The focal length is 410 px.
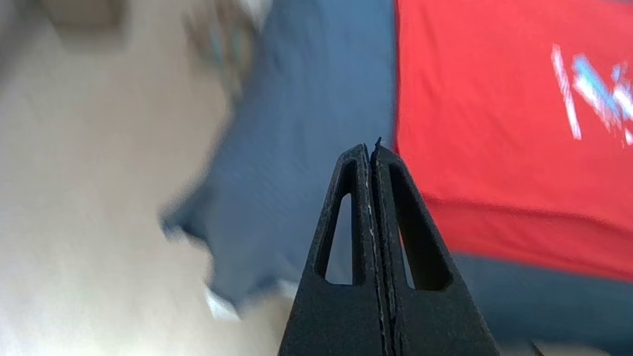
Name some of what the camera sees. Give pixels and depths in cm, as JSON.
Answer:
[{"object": "garment", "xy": [528, 98], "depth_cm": 47.6}]

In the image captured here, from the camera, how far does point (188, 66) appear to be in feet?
4.005

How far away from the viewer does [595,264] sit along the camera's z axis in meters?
0.407

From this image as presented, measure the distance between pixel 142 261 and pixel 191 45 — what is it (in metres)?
0.648

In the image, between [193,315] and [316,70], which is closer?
[316,70]

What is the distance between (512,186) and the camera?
0.415 meters

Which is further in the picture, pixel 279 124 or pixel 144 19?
pixel 144 19

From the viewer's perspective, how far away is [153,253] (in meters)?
1.005

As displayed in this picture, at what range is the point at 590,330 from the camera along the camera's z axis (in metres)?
0.465

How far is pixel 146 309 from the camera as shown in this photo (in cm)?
94.9

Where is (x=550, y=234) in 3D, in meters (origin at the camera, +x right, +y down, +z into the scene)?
(0.238, 0.057, 0.407)

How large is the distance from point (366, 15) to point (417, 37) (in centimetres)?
6.7

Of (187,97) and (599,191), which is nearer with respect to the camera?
(599,191)

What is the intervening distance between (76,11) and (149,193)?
542 mm

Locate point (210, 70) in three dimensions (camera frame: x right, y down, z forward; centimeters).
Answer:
(-31.0, -31.8, 122.4)

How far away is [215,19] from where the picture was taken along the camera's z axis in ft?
4.167

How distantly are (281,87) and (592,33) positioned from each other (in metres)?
0.448

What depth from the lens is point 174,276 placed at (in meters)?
0.987
